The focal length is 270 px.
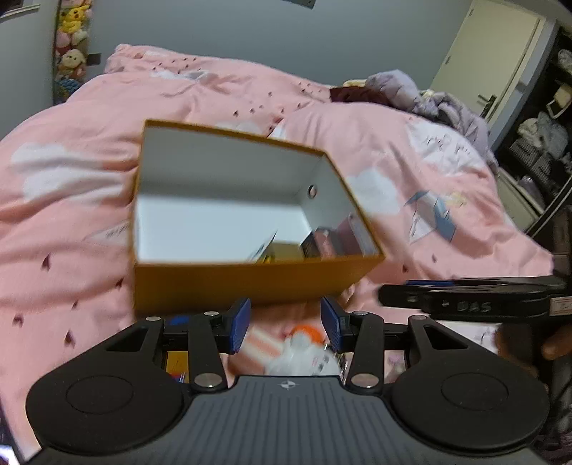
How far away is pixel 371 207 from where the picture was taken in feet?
1.390

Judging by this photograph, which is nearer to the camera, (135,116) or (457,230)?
(135,116)

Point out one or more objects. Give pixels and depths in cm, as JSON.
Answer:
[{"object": "box", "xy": [250, 283], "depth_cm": 26.9}, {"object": "bedspread", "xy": [410, 150], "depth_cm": 49.5}, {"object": "pink bedcover", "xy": [428, 150], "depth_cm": 55.7}]

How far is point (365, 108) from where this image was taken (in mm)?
571

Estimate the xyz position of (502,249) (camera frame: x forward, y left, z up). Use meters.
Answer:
(0.402, -0.424, -0.022)

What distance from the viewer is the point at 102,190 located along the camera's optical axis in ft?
0.879

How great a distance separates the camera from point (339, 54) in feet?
5.814

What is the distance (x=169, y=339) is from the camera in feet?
0.281

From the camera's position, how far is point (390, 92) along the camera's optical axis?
0.706 meters

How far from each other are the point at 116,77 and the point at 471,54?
2.703 metres

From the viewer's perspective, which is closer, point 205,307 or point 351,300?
point 205,307

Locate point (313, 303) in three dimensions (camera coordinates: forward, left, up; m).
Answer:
(0.383, -0.036, -0.096)

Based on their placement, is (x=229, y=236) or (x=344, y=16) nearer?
(x=229, y=236)

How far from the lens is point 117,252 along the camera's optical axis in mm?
255

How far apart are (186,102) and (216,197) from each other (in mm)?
204

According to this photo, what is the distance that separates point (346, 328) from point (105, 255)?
0.261 m

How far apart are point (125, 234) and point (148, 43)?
76.08 inches

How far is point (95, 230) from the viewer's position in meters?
0.236
